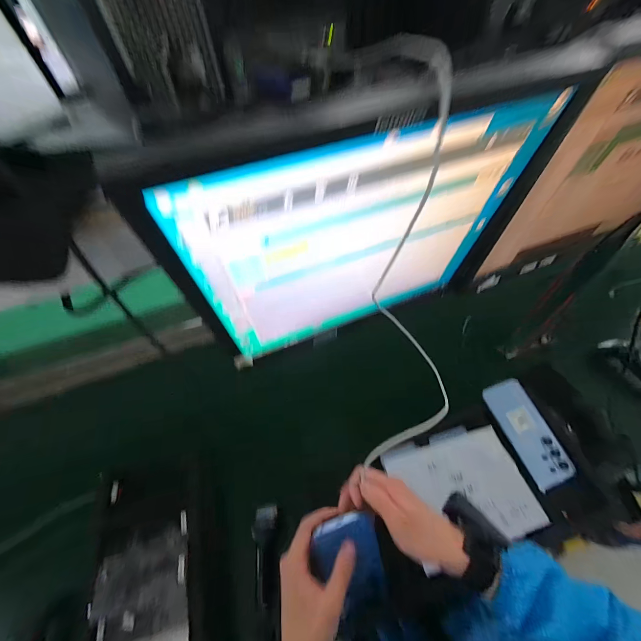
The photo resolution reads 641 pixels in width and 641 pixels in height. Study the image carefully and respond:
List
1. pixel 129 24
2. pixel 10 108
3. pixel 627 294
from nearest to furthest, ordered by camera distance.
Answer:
1. pixel 129 24
2. pixel 10 108
3. pixel 627 294

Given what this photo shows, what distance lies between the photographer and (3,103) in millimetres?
481

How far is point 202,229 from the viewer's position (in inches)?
7.94

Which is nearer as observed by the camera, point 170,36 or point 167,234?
point 167,234

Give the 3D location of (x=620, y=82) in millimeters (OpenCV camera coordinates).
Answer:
(261, -207, 245)

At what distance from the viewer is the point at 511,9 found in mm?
313

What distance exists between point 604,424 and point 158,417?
1282 millimetres

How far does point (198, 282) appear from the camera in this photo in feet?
0.80

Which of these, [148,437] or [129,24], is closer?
[129,24]

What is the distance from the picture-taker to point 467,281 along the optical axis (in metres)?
0.46

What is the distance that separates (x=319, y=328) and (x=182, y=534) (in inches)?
21.65

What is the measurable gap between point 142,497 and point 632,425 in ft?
4.26

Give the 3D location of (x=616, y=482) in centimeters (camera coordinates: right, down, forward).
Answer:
(105.6, 57.8, 100.2)

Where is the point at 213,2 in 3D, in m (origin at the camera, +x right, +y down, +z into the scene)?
(-0.093, -0.274, 0.243)

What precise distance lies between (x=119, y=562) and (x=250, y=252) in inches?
28.51

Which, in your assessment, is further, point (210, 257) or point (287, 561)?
point (287, 561)

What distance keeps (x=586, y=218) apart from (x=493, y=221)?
0.22 m

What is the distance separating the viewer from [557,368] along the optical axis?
86.2 centimetres

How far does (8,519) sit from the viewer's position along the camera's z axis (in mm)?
834

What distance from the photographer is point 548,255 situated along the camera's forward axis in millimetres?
490

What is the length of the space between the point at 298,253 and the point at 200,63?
197mm

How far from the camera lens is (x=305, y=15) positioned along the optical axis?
1.061 feet

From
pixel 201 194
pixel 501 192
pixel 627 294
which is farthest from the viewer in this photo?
pixel 627 294
